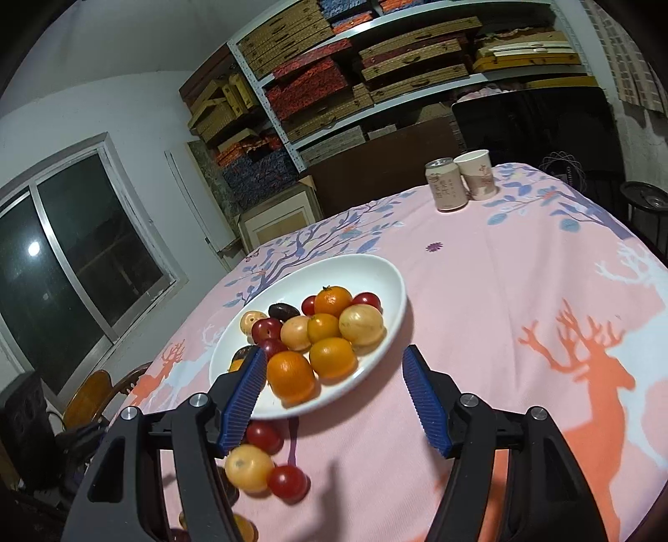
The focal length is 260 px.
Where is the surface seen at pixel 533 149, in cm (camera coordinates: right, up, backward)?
(93.5, 63.5, -81.5)

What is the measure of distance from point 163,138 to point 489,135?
6.348 ft

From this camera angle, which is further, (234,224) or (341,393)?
(234,224)

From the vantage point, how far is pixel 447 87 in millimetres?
902

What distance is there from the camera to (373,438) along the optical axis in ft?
0.542

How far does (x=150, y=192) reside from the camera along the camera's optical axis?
3.903ft

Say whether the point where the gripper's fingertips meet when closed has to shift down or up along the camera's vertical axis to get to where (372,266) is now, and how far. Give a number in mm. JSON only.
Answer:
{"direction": "up", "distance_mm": 59}

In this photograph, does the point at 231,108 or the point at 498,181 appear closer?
the point at 498,181

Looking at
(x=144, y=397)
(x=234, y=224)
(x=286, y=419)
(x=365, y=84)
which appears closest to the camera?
(x=286, y=419)

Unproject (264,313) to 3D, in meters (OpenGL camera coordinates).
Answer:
(-0.098, -0.041, -0.345)

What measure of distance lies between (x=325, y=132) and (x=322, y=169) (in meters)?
0.214

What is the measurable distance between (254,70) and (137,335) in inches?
64.88

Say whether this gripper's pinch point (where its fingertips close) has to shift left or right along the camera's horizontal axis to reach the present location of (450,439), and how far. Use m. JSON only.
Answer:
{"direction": "right", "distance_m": 0.033}

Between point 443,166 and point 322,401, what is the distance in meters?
0.412

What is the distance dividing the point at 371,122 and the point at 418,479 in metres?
1.481

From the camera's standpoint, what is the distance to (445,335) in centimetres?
21.6

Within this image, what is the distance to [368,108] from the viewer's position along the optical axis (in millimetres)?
1095

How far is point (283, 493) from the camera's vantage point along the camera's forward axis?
13.3cm

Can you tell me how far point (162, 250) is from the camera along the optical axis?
1288mm

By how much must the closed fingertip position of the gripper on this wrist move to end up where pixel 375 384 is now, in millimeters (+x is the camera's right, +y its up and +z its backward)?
(33, -51, -81)

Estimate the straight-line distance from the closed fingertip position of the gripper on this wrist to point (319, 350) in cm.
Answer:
9.4

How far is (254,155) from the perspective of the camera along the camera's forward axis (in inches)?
62.44

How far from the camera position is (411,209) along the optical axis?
19.76 inches

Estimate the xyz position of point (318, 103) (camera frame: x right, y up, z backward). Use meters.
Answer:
(-0.093, 0.966, -1.125)

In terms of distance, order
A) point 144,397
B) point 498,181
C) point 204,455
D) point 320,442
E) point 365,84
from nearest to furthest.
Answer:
1. point 204,455
2. point 320,442
3. point 144,397
4. point 498,181
5. point 365,84

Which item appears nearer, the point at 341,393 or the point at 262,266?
the point at 341,393

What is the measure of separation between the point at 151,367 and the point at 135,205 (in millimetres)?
1255
